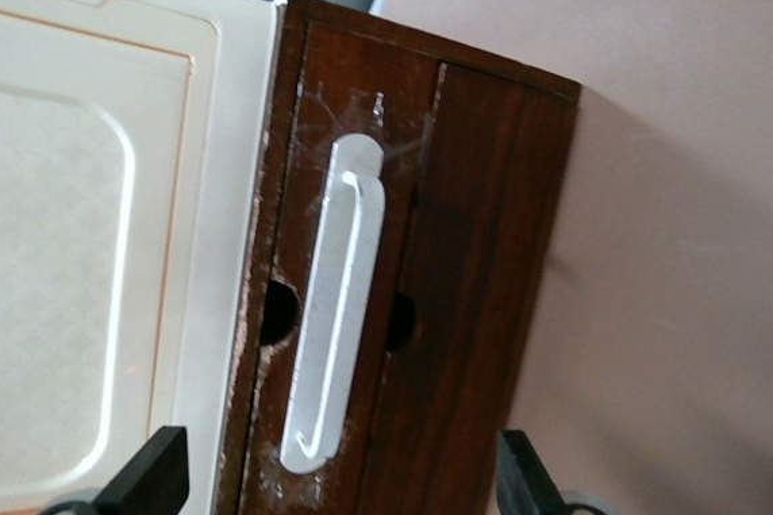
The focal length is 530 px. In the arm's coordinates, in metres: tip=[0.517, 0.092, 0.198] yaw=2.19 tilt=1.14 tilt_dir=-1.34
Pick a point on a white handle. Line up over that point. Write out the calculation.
White handle: pixel (353, 204)
Going straight down, the gripper lands at: (731, 380)
Gap right in the picture: about -0.105 m
Gap up in the picture: about 0.098 m
Picture right, in the arm's axes = (cos(yaw), sin(yaw)) = (cos(2.19), sin(2.19)) = (-0.580, 0.814)
Picture up, in the arm's axes = (-sin(yaw), cos(yaw)) = (-0.814, -0.580)
Move = gap right * picture right + gap up * picture up = -0.105 * (-0.580, 0.814) + 0.098 * (-0.814, -0.580) = (-0.019, -0.142) m
Goal = tip + move = (0.517, 0.092) + (-0.019, -0.142) = (0.498, -0.050) m
Length of the move = sqrt((-0.019)^2 + (-0.142)^2) = 0.143 m
Lined up before the move (within 0.02 m)? 0.143 >= 0.02, so no
